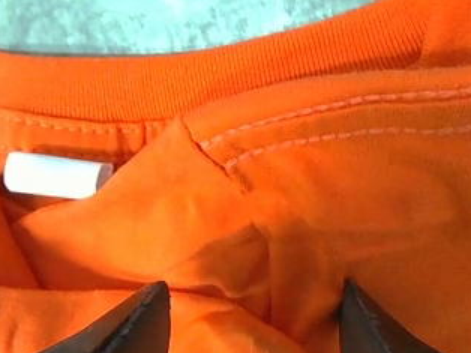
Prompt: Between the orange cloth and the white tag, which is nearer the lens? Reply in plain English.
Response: The orange cloth is closest.

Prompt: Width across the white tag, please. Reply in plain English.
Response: It's about 1.0 cm across.

